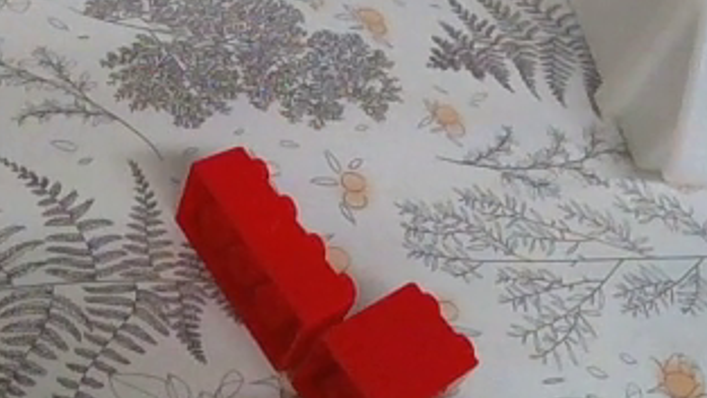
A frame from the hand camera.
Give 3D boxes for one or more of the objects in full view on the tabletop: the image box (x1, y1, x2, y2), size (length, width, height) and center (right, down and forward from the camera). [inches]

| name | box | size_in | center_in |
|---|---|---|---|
| red toy brick | [176, 147, 355, 371] | [2.5, 0.9, 1.2] | [-1.2, 0.8, 10.9] |

